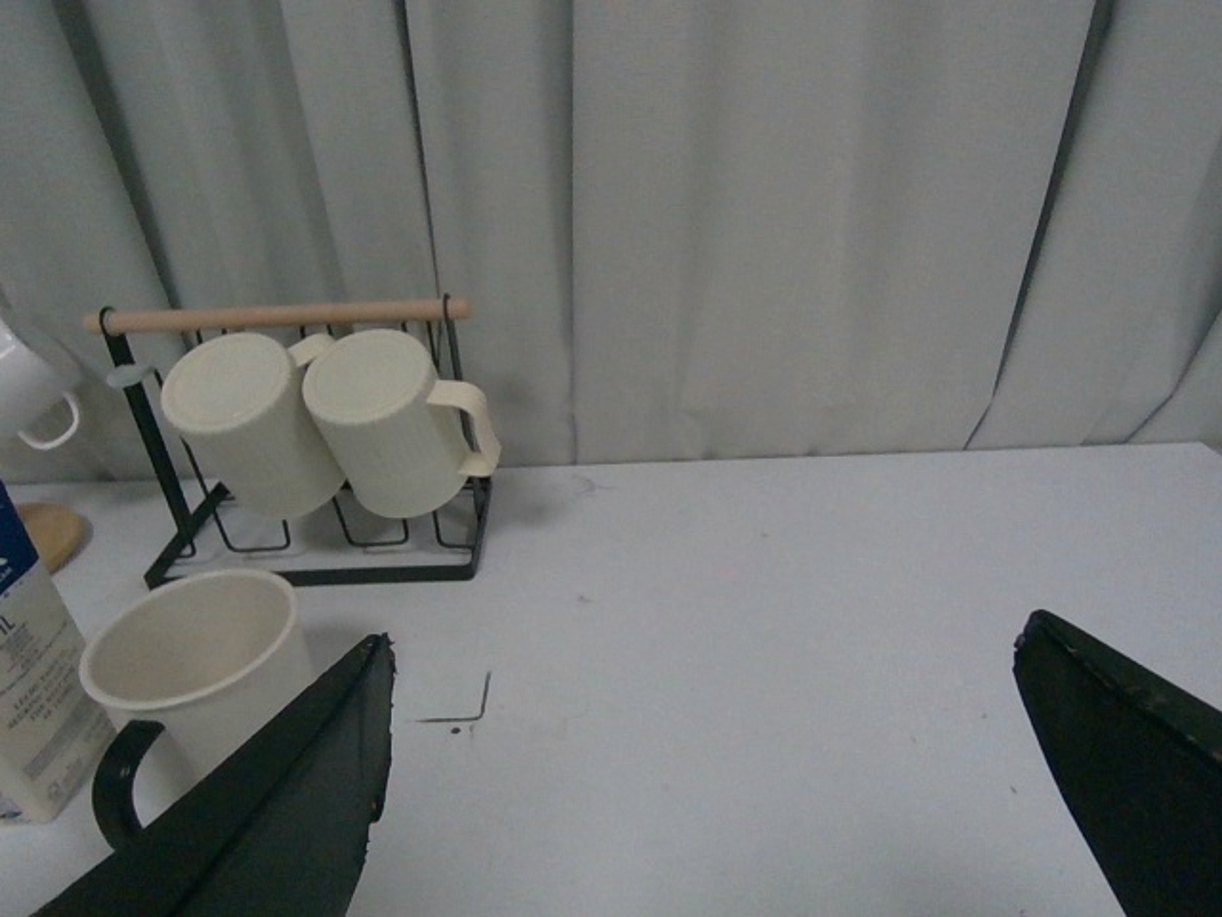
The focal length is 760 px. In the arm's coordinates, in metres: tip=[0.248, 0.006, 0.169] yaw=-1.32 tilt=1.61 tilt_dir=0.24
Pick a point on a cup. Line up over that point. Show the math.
Cup: at (193, 669)
Where the gripper would land: below the picture
Error right in the picture ≈ -0.238 m
Error up in the picture ≈ 0.230 m
Picture right, in the arm's axes = (cos(yaw), sin(yaw)) = (cos(-1.32), sin(-1.32)) = (0.248, -0.969)
Picture up, in the arm's axes = (-sin(yaw), cos(yaw)) = (0.969, 0.248)
Move = error right × picture right + error up × picture up = -0.238 × (0.248, -0.969) + 0.230 × (0.969, 0.248) = (0.164, 0.288) m
New position = tip + move = (0.248, 0.006) + (0.164, 0.288) = (0.412, 0.294) m
Length of the move = √(0.164² + 0.288²) = 0.331 m
Lined up already (within 0.02 m)? 0.331 ≥ 0.02, so no
